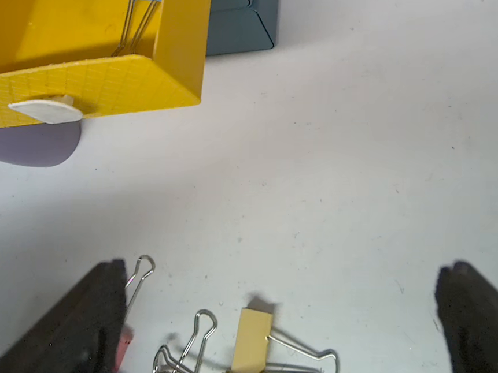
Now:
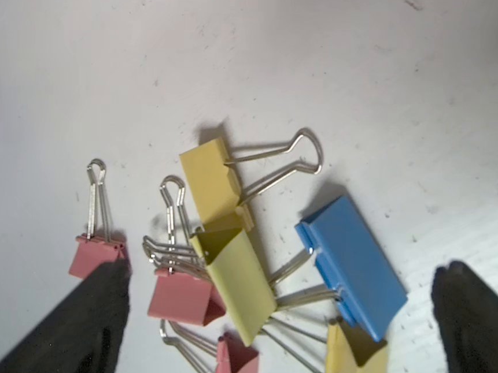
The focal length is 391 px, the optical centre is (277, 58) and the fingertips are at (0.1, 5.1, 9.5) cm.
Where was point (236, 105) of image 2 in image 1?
[293, 300]
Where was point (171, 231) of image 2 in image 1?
[184, 354]
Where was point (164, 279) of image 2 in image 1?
out of view
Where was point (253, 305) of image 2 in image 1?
out of view
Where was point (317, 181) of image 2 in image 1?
out of view
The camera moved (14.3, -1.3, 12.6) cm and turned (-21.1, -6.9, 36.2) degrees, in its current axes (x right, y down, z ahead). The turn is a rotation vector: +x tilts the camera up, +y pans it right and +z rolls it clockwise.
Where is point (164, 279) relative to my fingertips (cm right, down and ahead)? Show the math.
Match in image 1: out of view, so can't triangulate
Estimated depth ~ 25.6 cm
Right of the camera ~ -7.4 cm
Down from the camera ~ 13.6 cm
From the fingertips = (right, down, depth) - fingertips = (-7.4, 13.6, 25.6) - (0.1, 5.1, 9.5) = (-7.5, 8.5, 16.1) cm
Would the fingertips close on that exact spot? no
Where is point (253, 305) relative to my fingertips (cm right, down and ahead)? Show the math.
Match in image 1: out of view, so can't triangulate
Estimated depth ~ 20.4 cm
Right of the camera ~ -1.3 cm
Down from the camera ~ 12.0 cm
From the fingertips = (right, down, depth) - fingertips = (-1.3, 12.0, 20.4) - (0.1, 5.1, 9.5) = (-1.4, 6.9, 10.9) cm
Would the fingertips close on that exact spot? no
